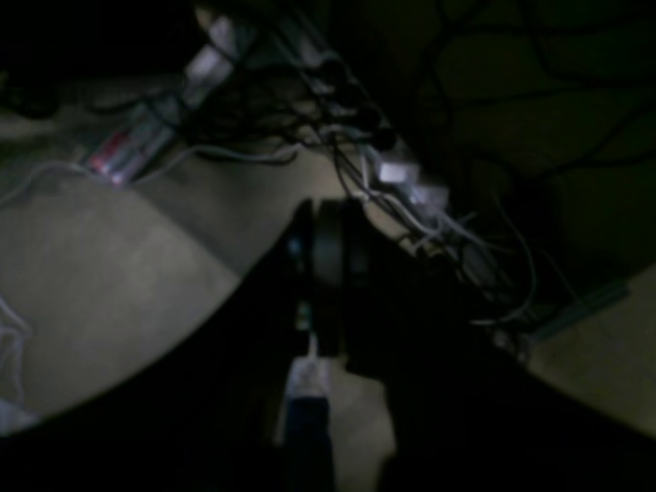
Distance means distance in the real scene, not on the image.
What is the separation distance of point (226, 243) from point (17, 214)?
371 millimetres

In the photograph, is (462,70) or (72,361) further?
(72,361)

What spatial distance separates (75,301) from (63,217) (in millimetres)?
196

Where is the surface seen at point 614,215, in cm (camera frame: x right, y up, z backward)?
(54.1, 5.7, -68.9)

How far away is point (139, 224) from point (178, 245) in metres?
0.08

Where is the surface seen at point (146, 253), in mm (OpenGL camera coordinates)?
(-354, -15, -740)

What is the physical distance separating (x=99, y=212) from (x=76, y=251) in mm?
106

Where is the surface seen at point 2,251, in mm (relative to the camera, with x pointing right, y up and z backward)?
(-621, -10, -724)

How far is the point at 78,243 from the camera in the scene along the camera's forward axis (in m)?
0.72

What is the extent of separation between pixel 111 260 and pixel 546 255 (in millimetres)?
854

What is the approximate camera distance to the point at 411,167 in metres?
0.57

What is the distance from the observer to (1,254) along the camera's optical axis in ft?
2.39

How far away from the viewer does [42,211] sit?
686 millimetres

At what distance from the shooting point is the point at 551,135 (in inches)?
24.70

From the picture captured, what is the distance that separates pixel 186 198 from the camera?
681mm

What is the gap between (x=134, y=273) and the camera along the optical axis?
0.76 metres

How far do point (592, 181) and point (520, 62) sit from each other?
0.26 metres

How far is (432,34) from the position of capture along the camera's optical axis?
565mm

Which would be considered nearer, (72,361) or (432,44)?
(432,44)

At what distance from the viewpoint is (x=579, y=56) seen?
574 millimetres
